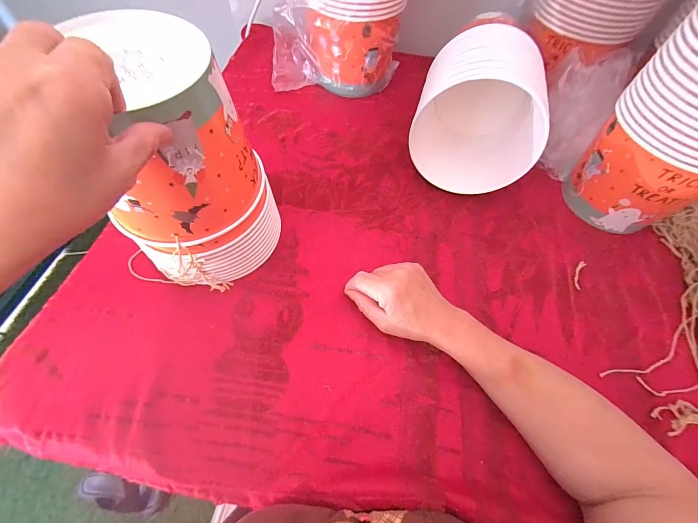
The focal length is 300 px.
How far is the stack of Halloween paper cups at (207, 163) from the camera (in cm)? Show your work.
Opposite edges: (132, 8), (221, 291)
Actual size ≈ 31.2 cm
Apparent size = sqrt((221 - 132)^2 + (291 - 8)^2) = 297 px
Distance = focal length * actual size / apparent size = 300 * 31.2 / 297 = 31.5 cm
